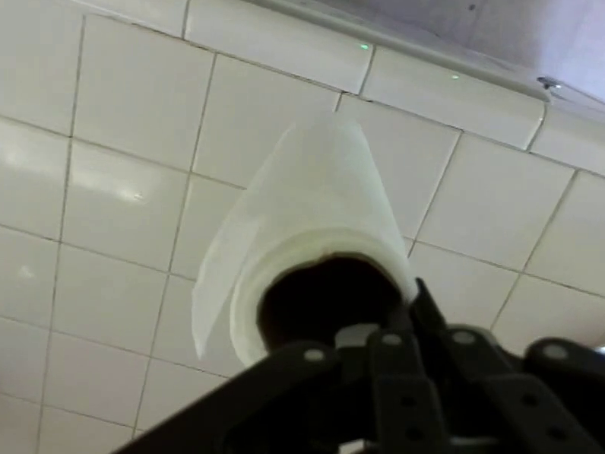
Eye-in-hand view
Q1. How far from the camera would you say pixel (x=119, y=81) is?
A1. Roughly 0.490 meters

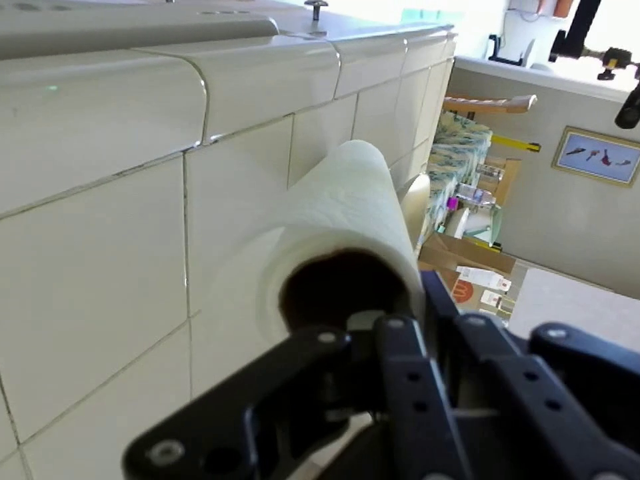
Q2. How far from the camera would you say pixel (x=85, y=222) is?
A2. Roughly 0.207 meters

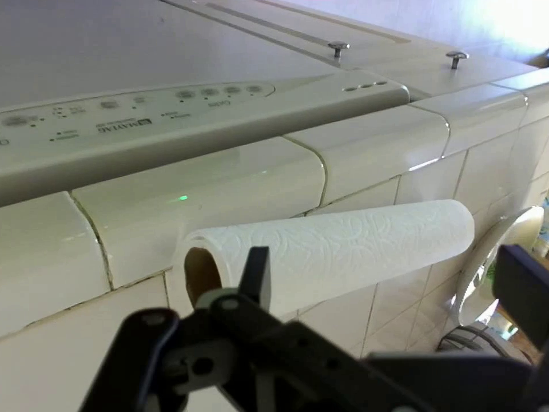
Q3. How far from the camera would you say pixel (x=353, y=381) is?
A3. Roughly 0.077 meters

